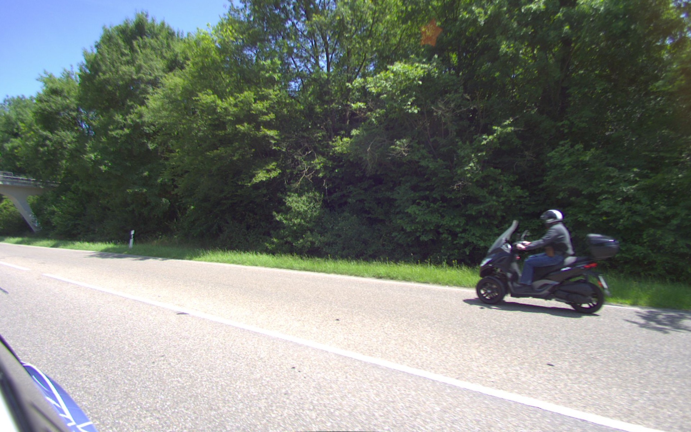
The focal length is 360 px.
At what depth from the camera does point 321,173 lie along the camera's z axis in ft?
53.9

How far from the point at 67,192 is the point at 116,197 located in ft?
41.5

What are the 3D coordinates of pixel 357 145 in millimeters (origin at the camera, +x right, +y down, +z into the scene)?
(705, -2704, 14388)

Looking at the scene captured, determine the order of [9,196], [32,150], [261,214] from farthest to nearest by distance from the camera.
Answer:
[9,196] > [32,150] > [261,214]

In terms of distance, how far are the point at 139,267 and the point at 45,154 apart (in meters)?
27.4

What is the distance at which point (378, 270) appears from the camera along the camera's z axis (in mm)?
10243

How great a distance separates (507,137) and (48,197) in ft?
144

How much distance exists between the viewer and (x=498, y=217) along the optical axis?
1200 centimetres

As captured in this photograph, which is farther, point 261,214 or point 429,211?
point 261,214

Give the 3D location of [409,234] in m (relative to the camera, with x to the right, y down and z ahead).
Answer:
(2.46, 0.70, 12.83)

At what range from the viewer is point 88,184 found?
31994 mm

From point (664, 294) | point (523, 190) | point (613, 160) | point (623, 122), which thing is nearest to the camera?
point (664, 294)

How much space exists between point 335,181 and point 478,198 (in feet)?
21.8

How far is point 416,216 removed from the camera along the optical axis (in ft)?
43.9

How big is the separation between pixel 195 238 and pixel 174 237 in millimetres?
2356

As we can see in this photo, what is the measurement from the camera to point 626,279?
5.38m

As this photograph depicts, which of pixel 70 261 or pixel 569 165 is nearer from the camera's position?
pixel 569 165

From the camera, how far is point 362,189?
16.7 m

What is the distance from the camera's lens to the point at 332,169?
1730cm

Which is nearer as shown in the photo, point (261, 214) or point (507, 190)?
point (507, 190)

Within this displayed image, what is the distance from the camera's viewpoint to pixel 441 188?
12628 millimetres

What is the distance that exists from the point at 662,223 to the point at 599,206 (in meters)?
1.45

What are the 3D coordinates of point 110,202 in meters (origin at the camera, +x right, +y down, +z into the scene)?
(-17.53, -0.95, 27.38)
